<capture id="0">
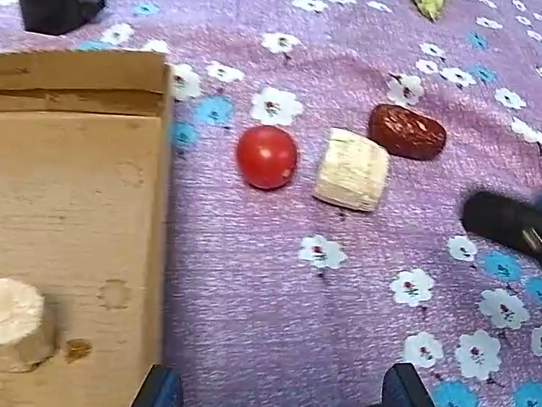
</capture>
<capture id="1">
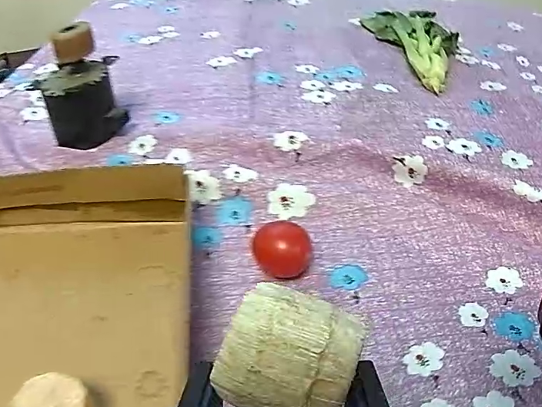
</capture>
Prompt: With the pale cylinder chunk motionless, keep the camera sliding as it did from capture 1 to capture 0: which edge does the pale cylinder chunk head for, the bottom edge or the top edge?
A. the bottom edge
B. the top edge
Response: B

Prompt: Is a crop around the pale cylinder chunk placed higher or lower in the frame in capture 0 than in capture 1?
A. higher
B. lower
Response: A

